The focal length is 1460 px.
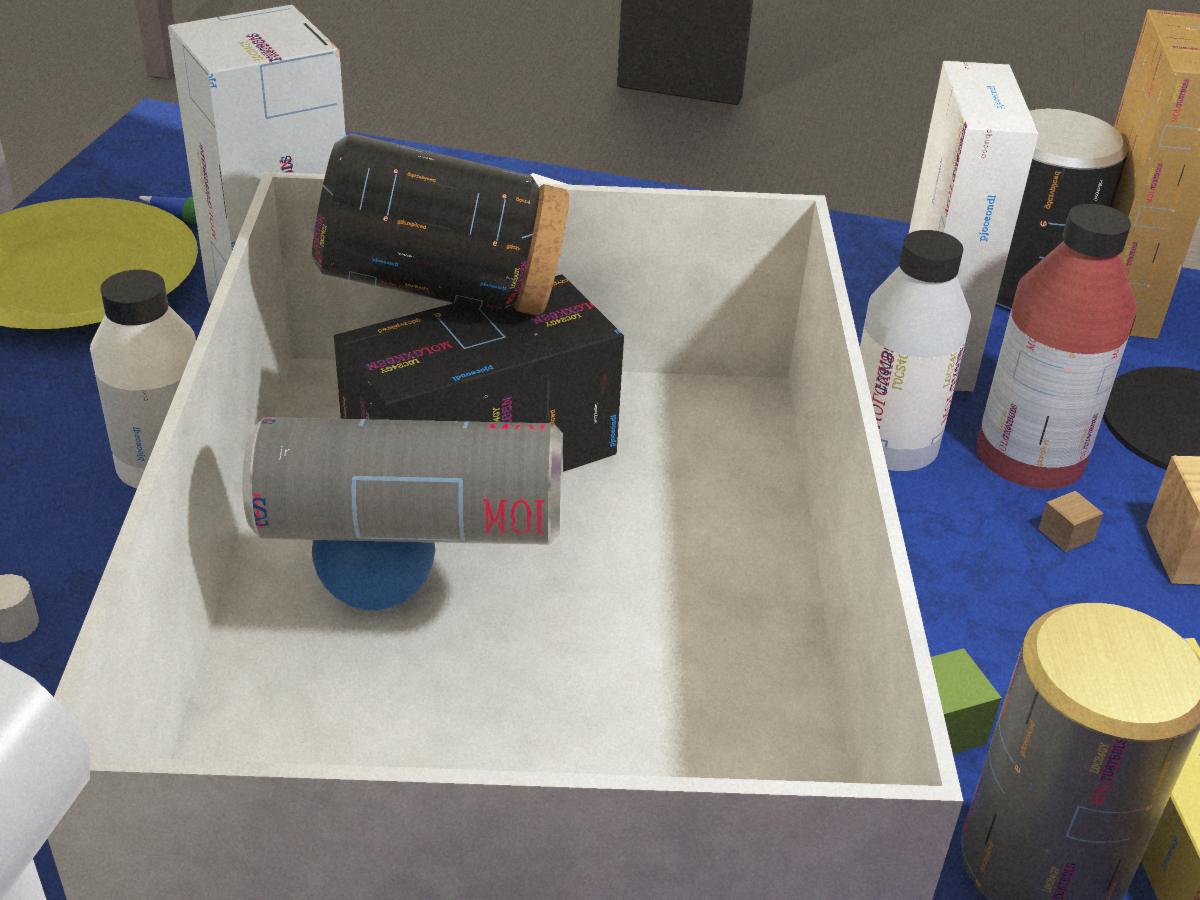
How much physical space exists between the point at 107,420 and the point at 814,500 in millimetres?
360

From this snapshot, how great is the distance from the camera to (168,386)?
716mm

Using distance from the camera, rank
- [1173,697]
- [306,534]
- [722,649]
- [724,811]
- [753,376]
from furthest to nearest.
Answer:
[753,376]
[722,649]
[306,534]
[1173,697]
[724,811]

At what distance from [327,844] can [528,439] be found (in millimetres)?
199

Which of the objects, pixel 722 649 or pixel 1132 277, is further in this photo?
pixel 1132 277

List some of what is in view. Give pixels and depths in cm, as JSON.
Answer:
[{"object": "bottle", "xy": [1060, 354], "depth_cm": 73.2}, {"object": "can", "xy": [404, 480], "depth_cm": 60.9}]

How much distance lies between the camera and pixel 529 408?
0.733 m

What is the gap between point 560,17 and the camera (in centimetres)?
294.4

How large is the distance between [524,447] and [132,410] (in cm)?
22.6

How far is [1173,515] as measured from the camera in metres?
0.729

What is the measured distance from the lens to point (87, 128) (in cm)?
248.0

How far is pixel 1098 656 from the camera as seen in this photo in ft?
1.702

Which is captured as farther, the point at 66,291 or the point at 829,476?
the point at 66,291

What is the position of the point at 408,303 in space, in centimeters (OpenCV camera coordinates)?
(-10.8, -8.3, 82.0)

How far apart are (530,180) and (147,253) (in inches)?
12.81

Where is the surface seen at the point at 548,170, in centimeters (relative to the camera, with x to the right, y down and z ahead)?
(-3.7, -20.0, 104.2)

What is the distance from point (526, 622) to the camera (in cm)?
68.5

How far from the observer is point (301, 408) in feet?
2.647
